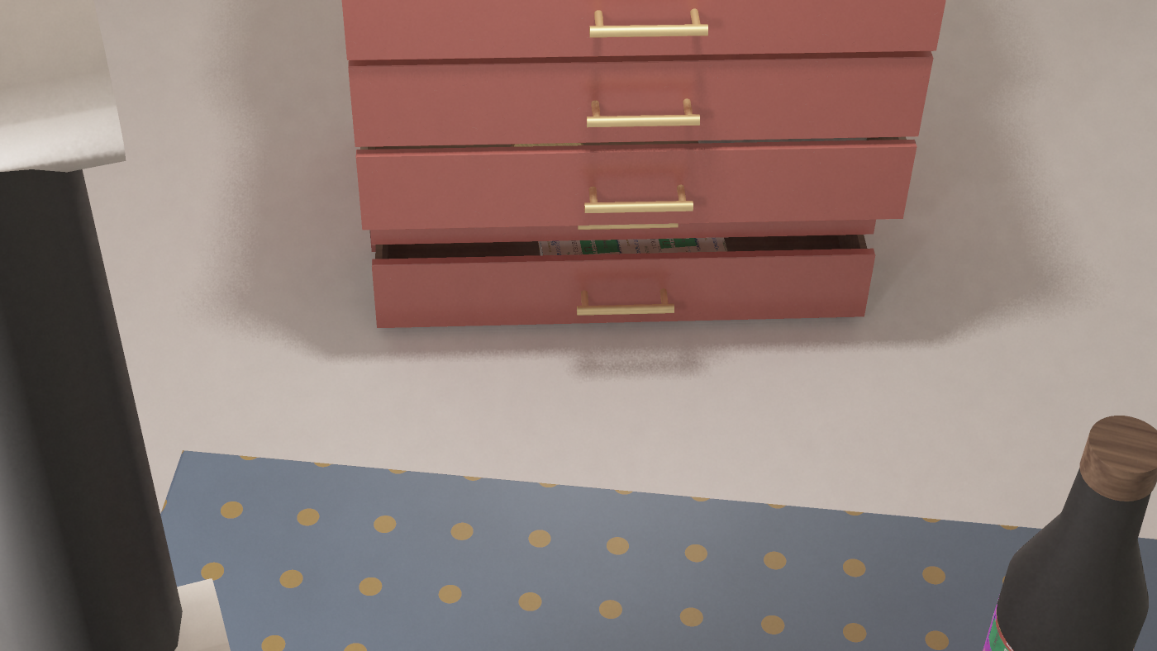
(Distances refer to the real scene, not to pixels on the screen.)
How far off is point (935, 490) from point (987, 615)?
1.08 meters

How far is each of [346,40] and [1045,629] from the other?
1.16 meters

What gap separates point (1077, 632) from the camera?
74.5 centimetres

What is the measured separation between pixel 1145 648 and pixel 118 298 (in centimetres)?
153.7

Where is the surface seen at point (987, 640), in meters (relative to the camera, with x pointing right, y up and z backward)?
(0.182, -0.140, -0.801)

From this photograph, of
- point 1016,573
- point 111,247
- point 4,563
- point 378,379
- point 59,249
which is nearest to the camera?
point 59,249

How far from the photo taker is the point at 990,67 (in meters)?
2.55

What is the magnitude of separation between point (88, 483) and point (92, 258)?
0.08m

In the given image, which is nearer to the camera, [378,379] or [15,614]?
[15,614]

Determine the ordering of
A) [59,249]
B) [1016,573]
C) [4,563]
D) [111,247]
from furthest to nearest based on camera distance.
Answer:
[111,247] > [1016,573] > [4,563] > [59,249]

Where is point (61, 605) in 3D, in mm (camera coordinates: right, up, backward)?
(-175, -95, -611)

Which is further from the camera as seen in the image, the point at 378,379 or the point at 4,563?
the point at 378,379

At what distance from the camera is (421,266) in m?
2.08

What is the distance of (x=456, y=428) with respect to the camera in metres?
2.04

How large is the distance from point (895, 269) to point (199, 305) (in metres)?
0.86

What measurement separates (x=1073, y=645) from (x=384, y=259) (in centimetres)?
141.4

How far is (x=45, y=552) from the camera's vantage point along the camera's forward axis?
1.965 ft

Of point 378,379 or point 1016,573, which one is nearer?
point 1016,573

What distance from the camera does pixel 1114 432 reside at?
707 mm

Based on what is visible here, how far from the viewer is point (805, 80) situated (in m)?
1.82

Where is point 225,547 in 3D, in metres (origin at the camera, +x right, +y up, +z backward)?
(-0.186, -0.117, -0.950)

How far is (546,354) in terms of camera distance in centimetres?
213.0

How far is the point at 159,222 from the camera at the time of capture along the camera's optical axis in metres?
2.28
